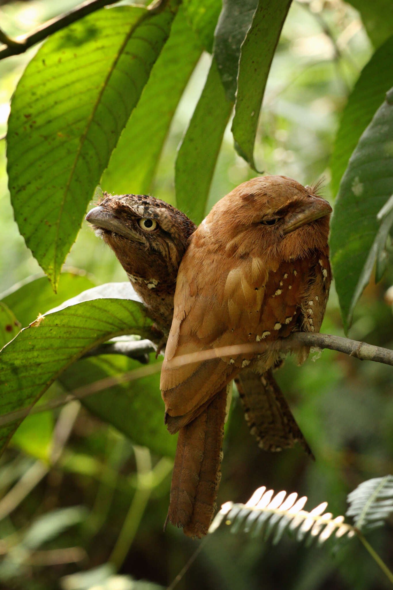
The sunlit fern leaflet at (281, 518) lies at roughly 429 mm from the camera.
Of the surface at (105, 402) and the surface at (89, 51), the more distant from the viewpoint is the surface at (105, 402).
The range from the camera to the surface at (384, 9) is 484 mm.
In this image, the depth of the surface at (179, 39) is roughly 493 mm.
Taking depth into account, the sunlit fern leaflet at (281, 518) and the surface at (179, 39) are 326 mm apart.
